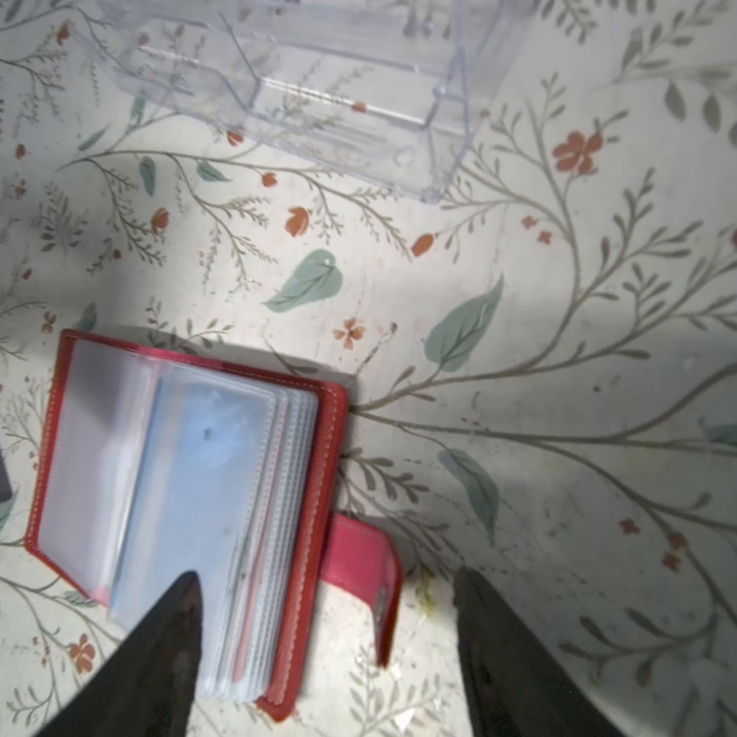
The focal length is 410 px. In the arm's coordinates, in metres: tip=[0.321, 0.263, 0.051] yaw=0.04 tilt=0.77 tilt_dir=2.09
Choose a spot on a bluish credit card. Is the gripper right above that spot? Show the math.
Bluish credit card: pixel (204, 459)
Spot straight below the gripper: (384, 564)
Offset right in the image ≈ -0.067 m
Offset up in the image ≈ 0.028 m
Image right, in the arm's axes = (cos(yaw), sin(yaw)) = (cos(0.04), sin(0.04)) = (0.999, 0.040)
Image up, in the arm's axes = (-sin(yaw), cos(yaw)) = (-0.040, 0.999)
Move = offset right * image right + offset up * image up = -0.067 * (0.999, 0.040) + 0.028 * (-0.040, 0.999) = (-0.068, 0.025) m
Goal = tip + move = (0.321, 0.263) + (-0.068, 0.025) = (0.253, 0.288) m
Distance to move = sqrt((-0.068)^2 + 0.025^2) = 0.072 m
Lined up (within 0.02 m)? 0.072 >= 0.02, so no
